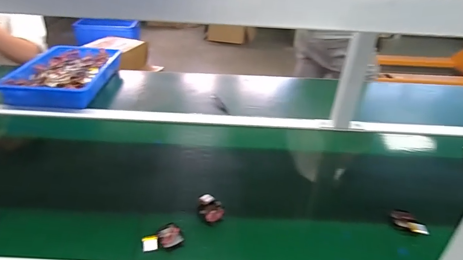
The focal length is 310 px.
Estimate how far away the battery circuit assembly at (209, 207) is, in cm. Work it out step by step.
Opposite edges: (210, 194), (210, 224)
Real size ≈ 5.4 cm
Size in pixels = 224 - 194 = 30 px
Depth = focal length * real size / size in pixels = 310 * 5.4 / 30 = 55.8 cm
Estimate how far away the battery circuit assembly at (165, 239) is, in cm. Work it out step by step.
Opposite edges: (142, 249), (181, 231)
Real size ≈ 7.0 cm
Size in pixels = sqrt((181 - 142)^2 + (249 - 231)^2) = 43 px
Depth = focal length * real size / size in pixels = 310 * 7.0 / 43 = 50.5 cm
